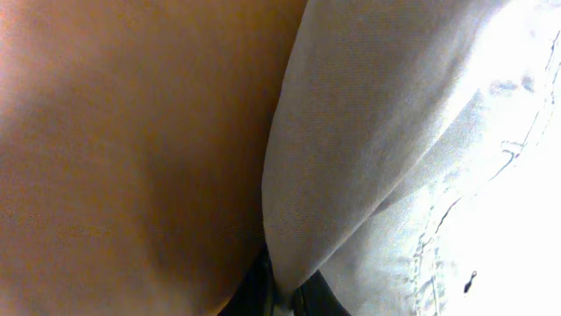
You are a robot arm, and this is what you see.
More than 20 cm between the camera and the surface at (137, 283)?
No.
Does the surface at (241, 264) appear deeper in the image than the surface at (253, 275)?
Yes.
What's the depth of the surface at (225, 113) in this frame in cm?
7.4
Depth estimate for the surface at (168, 252), please. [cm]
7.8
